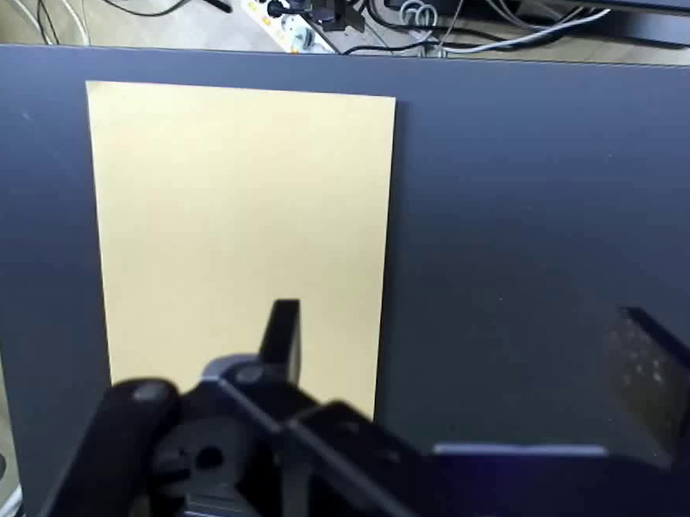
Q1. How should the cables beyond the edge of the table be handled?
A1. Move them gently and avoid tugging, so nothing gets unplugged.

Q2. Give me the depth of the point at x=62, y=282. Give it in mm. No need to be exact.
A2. 632 mm.

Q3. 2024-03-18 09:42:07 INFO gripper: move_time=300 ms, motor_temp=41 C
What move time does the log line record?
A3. The log line records a move time of 300 ms.

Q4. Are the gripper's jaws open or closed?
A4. Open

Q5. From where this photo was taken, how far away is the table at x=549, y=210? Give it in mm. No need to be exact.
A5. 504 mm.

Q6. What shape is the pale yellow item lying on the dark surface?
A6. Rectangular

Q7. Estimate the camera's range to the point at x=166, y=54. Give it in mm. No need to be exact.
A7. 533 mm.

